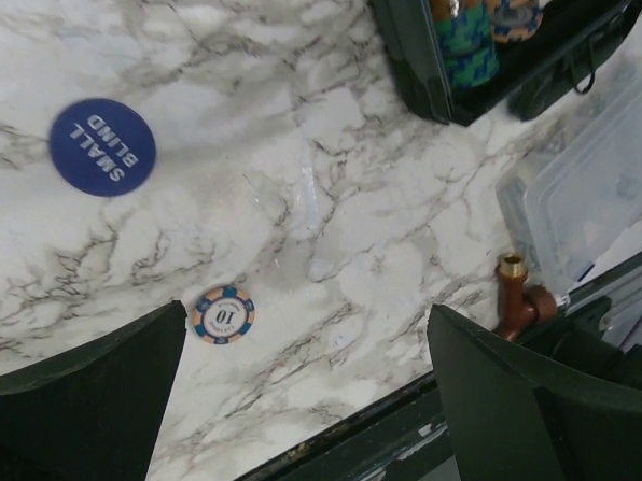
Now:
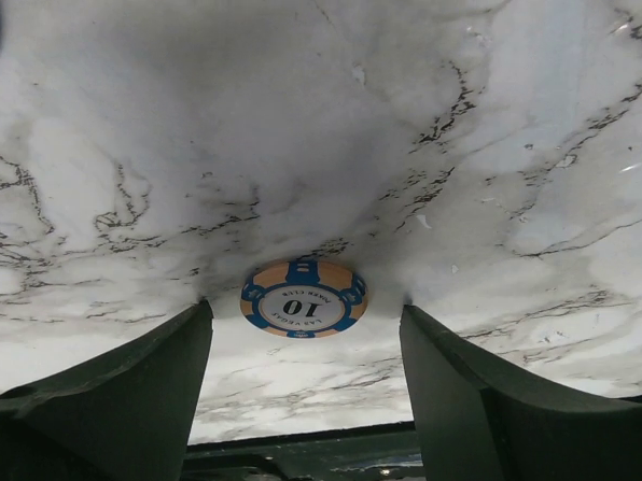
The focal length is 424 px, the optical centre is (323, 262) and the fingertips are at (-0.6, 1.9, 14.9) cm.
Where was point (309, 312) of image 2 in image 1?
[228, 319]
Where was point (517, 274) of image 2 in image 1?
[314, 294]
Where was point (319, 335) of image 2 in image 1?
[231, 340]
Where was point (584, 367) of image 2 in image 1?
[358, 367]
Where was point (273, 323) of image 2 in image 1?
[208, 331]
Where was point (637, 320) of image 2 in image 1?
[367, 323]
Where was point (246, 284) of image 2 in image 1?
[199, 302]
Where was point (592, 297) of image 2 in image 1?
[346, 308]
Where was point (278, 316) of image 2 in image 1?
[212, 325]
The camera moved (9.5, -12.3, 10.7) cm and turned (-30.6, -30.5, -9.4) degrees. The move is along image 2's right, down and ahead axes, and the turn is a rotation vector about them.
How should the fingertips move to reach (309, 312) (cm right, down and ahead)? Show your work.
Same point in image 1: (228, 319)
Lens distortion: small
Without the rotation = (228, 319) rotated by (30.6, 30.5, 9.4) degrees = (479, 78)
Parallax in y = 78 - 312 = -234 px
Pixels from centre = 78 - 262 = -184 px
Depth = (focal length × move down - pixels from centre × move ahead) / parallax = (424 × (-12.3) - (-184) × 10.7) / (-234) = (-5215.2 - (-1968.8)) / (-234) = -3246.4 / (-234) = 13.9 cm
Right of the camera = (x - centre x) × depth / focal length = (309 - 323) × 13.9 / 424 = -0.5 cm
Down from the camera = (y - centre y) × depth / focal length = (312 - 262) × 13.9 / 424 = 1.6 cm
Offset = (right, down, depth) - fingertips = (-0.5, 1.6, 13.9) - (-0.6, 1.9, 14.9) = (0.1, -0.3, -1.0) cm
Would closing now pinch that exact spot? yes
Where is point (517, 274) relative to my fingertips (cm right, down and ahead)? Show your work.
Same point in image 1: (314, 294)
Lens distortion: small
Without the rotation = (314, 294) rotated by (30.6, 30.5, 9.4) degrees = (597, 53)
Parallax in y = 53 - 274 = -221 px
Pixels from centre = 53 - 262 = -209 px
Depth = (focal length × move down - pixels from centre × move ahead) / parallax = (424 × (-12.3) - (-209) × 10.7) / (-221) = (-5215.2 - (-2236.3)) / (-221) = -2978.9 / (-221) = 13.5 cm
Right of the camera = (x - centre x) × depth / focal length = (517 - 323) × 13.5 / 424 = 6.2 cm
Down from the camera = (y - centre y) × depth / focal length = (274 - 262) × 13.5 / 424 = 0.4 cm
Offset = (right, down, depth) - fingertips = (6.2, 0.4, 13.5) - (-0.6, 1.9, 14.9) = (6.8, -1.5, -1.4) cm
Would closing now pinch that exact spot? no
